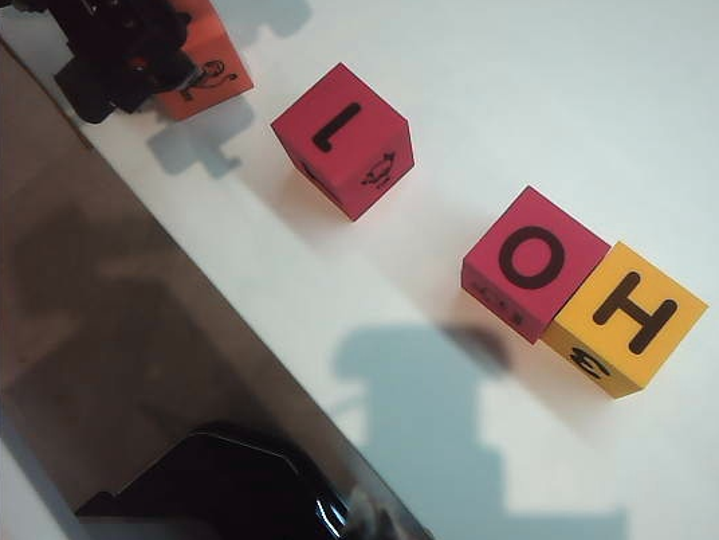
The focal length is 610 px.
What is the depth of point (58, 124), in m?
1.215
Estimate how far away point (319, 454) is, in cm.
102.7
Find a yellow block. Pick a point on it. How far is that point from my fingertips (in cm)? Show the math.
Where the fingertips would meet: pixel (373, 523), depth ≈ 9.6 cm
Yellow block: pixel (629, 315), depth ≈ 27.8 cm
Ahead = object depth - fingertip depth = 27.8 - 9.6 = 18.2 cm
Right of the fingertips ≈ 10.0 cm
Down from the fingertips ≈ -2.4 cm
Total distance = √(ahead² + right² + down²) = √(18.2² + 10.0² + (-2.4)²) = 20.9 cm
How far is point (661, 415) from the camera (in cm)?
31.5
